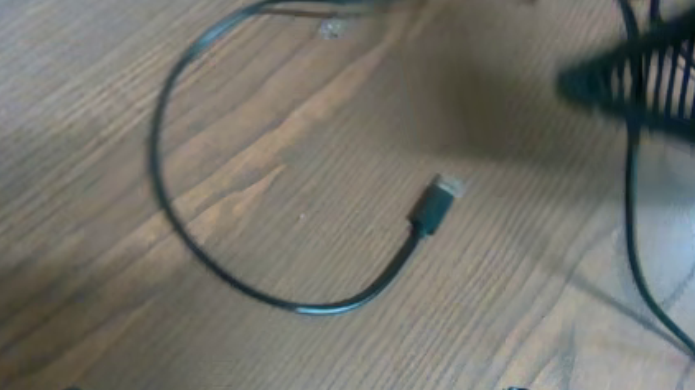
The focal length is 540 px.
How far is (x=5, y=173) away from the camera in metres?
0.264

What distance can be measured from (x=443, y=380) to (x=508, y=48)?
0.798 ft

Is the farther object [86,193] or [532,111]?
[532,111]

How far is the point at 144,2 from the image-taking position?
0.340m

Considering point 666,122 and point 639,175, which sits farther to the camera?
point 639,175

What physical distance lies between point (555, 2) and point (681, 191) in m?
0.170

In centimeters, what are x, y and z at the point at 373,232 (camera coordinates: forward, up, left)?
(29.9, -2.1, -1.3)

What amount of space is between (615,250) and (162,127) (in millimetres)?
277

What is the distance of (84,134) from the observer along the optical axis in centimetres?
28.5

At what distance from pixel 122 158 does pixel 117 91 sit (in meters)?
0.046

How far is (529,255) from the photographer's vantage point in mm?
317

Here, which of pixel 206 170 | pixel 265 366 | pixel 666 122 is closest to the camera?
pixel 666 122

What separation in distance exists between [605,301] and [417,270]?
0.112 meters

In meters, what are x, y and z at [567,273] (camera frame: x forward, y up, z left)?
(0.317, -0.046, -0.126)

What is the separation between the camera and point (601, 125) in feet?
1.252

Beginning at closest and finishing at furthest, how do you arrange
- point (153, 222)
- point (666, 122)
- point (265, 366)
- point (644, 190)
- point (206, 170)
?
point (666, 122), point (265, 366), point (153, 222), point (206, 170), point (644, 190)

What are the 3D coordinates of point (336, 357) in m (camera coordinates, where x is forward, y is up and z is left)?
(0.261, -0.081, 0.006)

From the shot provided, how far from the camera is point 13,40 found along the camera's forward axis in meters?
0.303

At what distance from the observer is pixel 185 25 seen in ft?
1.109

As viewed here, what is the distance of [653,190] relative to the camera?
0.364 m

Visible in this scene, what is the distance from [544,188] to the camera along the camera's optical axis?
0.343 m

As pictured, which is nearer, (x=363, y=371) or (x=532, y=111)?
(x=363, y=371)
